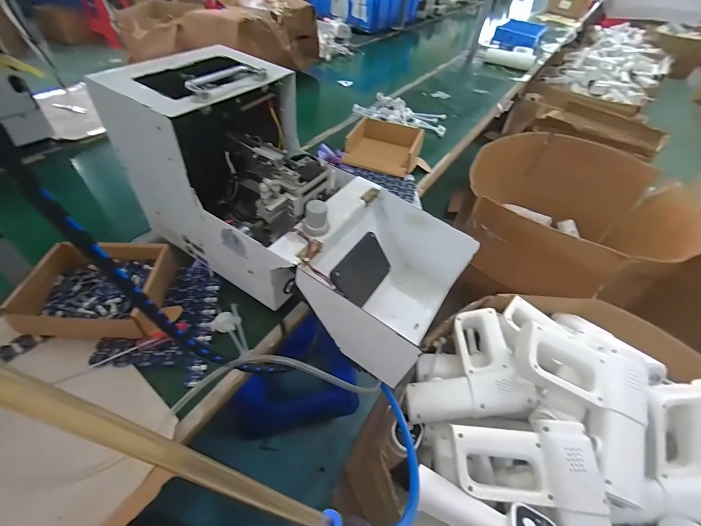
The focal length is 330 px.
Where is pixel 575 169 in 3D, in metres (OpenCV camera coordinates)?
(0.857, -0.355, 1.263)

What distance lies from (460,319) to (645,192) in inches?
40.97

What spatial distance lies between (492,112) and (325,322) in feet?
3.653

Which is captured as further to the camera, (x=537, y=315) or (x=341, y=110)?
(x=341, y=110)

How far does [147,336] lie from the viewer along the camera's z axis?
467mm

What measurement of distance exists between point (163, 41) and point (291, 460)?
57.54 inches

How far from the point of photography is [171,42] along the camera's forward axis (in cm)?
115.5

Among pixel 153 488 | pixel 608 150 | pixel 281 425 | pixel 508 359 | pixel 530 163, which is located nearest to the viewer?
pixel 153 488

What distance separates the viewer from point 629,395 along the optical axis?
47.8cm

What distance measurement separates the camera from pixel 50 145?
0.815m

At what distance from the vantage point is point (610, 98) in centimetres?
212.3

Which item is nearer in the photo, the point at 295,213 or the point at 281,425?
the point at 295,213

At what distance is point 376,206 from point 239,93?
25.4cm

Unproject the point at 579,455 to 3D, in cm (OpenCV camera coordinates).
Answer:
(30.0, 25.2, 43.3)

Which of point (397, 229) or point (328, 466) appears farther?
point (328, 466)

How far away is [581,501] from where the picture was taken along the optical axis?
41.2 centimetres

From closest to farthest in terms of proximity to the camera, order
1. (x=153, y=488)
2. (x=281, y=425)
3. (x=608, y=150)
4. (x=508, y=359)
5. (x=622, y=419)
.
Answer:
1. (x=153, y=488)
2. (x=622, y=419)
3. (x=508, y=359)
4. (x=281, y=425)
5. (x=608, y=150)

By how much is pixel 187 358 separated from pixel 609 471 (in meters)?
0.590

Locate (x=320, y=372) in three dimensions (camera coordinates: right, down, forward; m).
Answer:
(-0.042, 0.152, 0.458)

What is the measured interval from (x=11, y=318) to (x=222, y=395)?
29.7 cm

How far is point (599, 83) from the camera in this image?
2.198 metres

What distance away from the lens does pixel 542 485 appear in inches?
17.20

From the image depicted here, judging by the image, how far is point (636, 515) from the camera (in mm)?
465
